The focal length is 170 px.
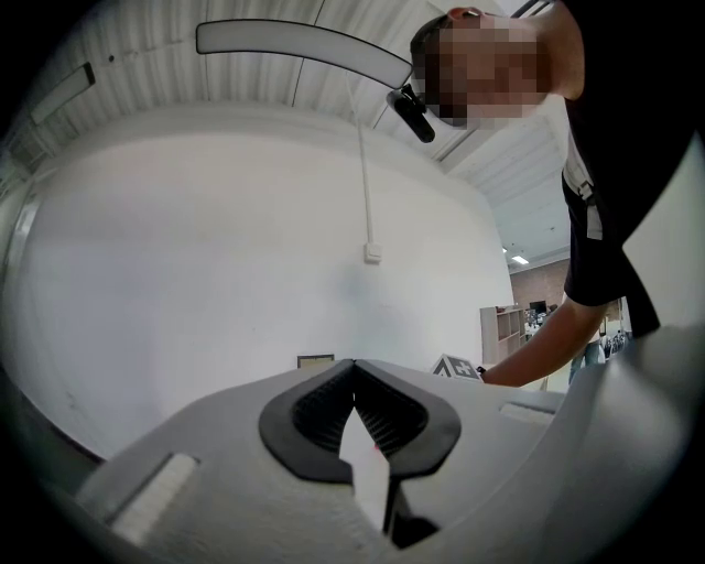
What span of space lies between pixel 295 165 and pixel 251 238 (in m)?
0.545

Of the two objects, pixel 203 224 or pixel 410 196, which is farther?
pixel 410 196

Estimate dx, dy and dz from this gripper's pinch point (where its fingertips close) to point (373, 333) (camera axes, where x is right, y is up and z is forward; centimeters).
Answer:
(9.3, -21.4, 68.0)

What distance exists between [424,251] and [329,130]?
1211 millimetres

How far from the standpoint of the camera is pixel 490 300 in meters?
1.323

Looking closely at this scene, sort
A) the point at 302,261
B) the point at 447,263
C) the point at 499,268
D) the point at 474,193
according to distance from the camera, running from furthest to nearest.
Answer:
the point at 474,193 > the point at 499,268 > the point at 447,263 > the point at 302,261

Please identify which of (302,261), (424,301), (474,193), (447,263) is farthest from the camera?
(474,193)

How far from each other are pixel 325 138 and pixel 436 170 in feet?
4.077

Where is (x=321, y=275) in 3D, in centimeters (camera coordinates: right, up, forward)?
(-15.0, 1.4, 76.1)

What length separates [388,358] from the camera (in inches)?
30.72

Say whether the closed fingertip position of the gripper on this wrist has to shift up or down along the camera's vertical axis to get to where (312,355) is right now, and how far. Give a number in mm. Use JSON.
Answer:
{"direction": "down", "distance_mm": 271}

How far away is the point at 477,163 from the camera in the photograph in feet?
4.956

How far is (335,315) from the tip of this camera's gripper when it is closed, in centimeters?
64.7

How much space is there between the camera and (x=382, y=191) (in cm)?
107.1

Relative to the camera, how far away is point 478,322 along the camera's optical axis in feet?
3.815

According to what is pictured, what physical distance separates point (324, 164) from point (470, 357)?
5.659ft

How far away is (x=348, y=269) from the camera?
2.702 feet

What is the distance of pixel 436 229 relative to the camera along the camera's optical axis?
119.8 centimetres

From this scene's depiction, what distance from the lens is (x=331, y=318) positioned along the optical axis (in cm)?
73.0

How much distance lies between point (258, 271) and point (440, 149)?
218.6 cm

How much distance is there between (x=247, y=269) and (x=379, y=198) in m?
0.892

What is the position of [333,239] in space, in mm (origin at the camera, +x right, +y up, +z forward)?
(-104, 203, 832)

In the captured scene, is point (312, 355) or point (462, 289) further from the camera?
point (462, 289)

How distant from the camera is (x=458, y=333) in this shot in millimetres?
1034

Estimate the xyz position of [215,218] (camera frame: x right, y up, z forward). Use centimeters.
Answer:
(-65.3, 28.6, 62.5)

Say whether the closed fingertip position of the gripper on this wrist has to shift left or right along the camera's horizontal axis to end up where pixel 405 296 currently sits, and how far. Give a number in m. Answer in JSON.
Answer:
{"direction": "right", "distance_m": 0.291}

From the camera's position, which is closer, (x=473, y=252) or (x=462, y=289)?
(x=462, y=289)
